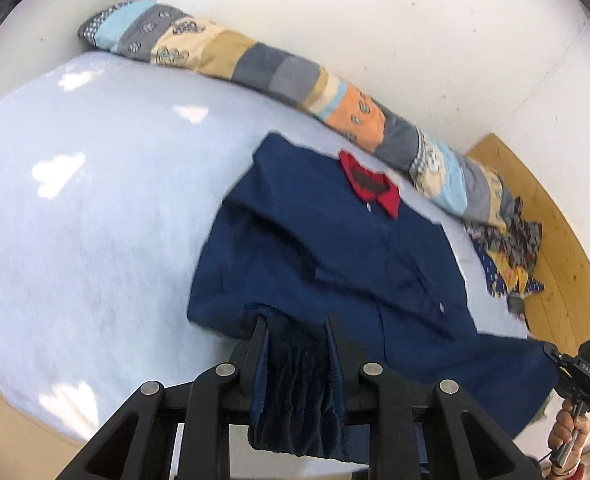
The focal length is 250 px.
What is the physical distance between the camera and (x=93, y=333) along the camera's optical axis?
166 millimetres

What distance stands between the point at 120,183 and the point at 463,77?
1509 millimetres

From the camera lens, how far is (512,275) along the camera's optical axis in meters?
0.64

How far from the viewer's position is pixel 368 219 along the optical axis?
1.501 feet

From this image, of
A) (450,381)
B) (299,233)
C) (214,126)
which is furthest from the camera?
(214,126)

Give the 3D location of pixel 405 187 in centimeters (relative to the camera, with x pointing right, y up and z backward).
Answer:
(35.3, 17.3, -74.0)

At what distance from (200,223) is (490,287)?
0.87 metres

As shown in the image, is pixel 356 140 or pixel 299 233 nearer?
pixel 299 233

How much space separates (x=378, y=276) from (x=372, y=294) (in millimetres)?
43

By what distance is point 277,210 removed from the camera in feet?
1.03

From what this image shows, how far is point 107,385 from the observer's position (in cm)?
14.9

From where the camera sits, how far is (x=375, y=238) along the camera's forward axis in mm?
435

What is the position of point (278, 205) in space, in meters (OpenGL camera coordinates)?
(-0.021, 0.043, -0.320)

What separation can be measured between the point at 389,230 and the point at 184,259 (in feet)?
1.24

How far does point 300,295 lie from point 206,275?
11.4cm

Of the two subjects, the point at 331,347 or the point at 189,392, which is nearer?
the point at 189,392

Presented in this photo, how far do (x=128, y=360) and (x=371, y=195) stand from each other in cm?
50.4

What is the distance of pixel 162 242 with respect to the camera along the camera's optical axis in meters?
0.26

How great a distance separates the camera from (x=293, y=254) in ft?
1.09

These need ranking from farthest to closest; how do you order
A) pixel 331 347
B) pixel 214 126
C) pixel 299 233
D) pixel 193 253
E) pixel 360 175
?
pixel 360 175 → pixel 214 126 → pixel 299 233 → pixel 193 253 → pixel 331 347

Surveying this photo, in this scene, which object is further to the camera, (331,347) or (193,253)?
(193,253)

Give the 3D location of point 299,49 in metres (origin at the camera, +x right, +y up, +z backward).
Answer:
(0.014, 0.891, -0.929)

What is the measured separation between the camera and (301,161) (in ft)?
1.49
